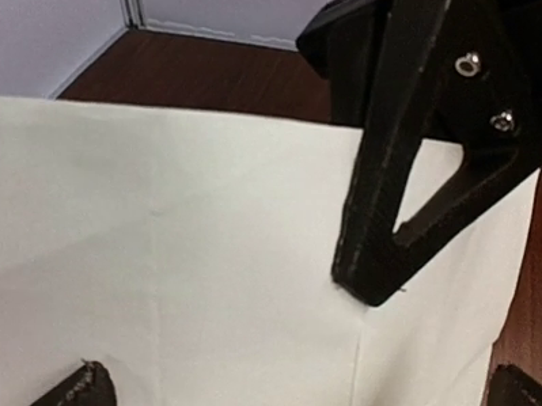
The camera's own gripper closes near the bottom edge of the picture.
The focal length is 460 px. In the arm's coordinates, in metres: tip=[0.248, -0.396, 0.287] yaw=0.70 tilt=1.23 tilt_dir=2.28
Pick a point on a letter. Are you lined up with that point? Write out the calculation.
Letter: at (121, 254)
Where the gripper would land if it went straight down: (300, 395)
Offset right in the picture ≈ -0.032 m
Offset up in the picture ≈ 0.014 m
Picture right, in the arm's axes = (cos(yaw), sin(yaw)) = (cos(0.70), sin(0.70)) = (0.765, 0.644)
Picture up, in the arm's axes = (-sin(yaw), cos(yaw)) = (-0.644, 0.765)
Move = offset right × picture right + offset up × picture up = -0.032 × (0.765, 0.644) + 0.014 × (-0.644, 0.765) = (-0.033, -0.010) m
Target = tip + move = (0.248, -0.396) + (-0.033, -0.010) = (0.215, -0.406) m
Distance to move = √((-0.033)² + (-0.010)²) = 0.034 m
Lined up (within 0.02 m)? 0.034 ≥ 0.02, so no
